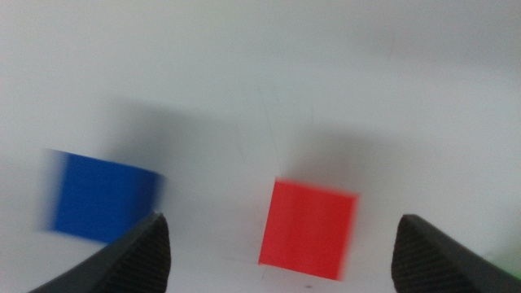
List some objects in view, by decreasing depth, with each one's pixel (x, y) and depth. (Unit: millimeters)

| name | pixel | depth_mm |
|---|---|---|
| red cube | [308, 229] | 207 |
| blue cube | [98, 199] | 206 |

